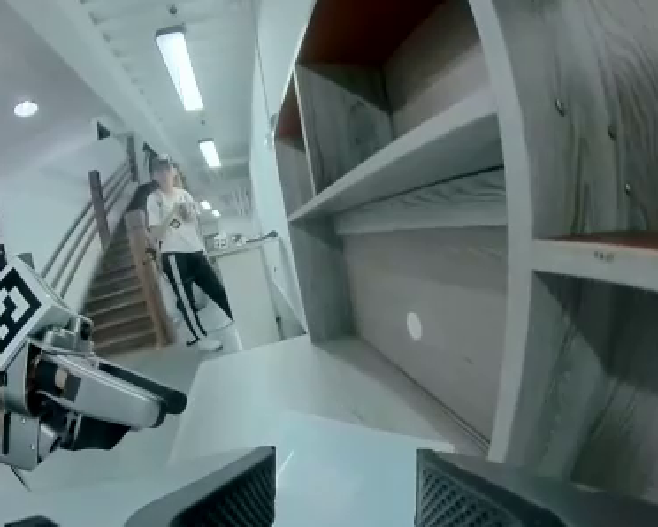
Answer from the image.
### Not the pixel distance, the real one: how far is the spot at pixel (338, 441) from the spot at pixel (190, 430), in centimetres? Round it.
Just about 31cm.

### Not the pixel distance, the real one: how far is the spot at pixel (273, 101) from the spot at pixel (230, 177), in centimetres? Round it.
Just about 325cm.

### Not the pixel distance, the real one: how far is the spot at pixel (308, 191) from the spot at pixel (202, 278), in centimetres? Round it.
Just about 166cm.

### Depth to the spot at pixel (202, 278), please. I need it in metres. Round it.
That's 2.02m.

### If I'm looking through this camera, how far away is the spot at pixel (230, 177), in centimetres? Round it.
Somewhere near 436cm.

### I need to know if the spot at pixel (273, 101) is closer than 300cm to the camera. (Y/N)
Y

